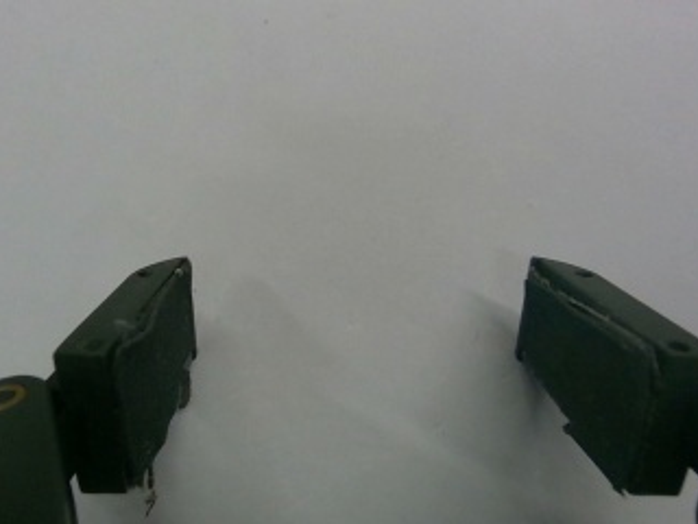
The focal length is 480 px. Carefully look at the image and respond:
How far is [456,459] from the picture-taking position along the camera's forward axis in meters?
0.12

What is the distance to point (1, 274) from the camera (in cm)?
12.8

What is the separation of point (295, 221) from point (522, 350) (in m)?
0.07

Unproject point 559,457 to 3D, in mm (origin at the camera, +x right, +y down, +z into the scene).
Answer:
(54, 50, 125)

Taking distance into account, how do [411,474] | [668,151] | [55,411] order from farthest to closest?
1. [668,151]
2. [411,474]
3. [55,411]

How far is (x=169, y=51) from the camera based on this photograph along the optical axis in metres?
0.16

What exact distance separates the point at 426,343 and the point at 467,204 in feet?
0.16

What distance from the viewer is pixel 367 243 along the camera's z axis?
14.4 cm

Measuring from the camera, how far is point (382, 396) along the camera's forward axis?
0.12m

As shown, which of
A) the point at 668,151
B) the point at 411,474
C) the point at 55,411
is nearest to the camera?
the point at 55,411

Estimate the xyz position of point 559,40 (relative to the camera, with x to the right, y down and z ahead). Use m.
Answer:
(0.080, -0.084, 0.185)

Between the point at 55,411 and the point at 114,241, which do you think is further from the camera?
the point at 114,241

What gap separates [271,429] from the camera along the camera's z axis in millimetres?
120

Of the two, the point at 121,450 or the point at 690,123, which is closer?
the point at 121,450

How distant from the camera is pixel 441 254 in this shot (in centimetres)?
14.5

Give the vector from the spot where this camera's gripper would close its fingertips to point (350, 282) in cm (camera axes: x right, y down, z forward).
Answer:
(-0.1, 0.0, 2.6)

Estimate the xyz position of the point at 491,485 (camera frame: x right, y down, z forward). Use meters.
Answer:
(0.035, 0.055, 0.120)

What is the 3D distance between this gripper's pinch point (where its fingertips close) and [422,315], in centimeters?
3.2

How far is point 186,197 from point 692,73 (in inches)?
7.44

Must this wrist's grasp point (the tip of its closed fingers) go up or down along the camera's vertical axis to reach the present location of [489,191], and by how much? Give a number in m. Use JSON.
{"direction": "up", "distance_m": 0.029}

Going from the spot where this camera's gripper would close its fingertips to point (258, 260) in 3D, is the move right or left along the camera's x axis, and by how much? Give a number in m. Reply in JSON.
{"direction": "left", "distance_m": 0.028}

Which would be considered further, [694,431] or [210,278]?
[210,278]

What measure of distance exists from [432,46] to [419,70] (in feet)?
0.04

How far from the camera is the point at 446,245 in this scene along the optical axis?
5.76 inches

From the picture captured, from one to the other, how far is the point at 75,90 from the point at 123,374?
130mm

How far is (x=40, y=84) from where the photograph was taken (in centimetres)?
15.3
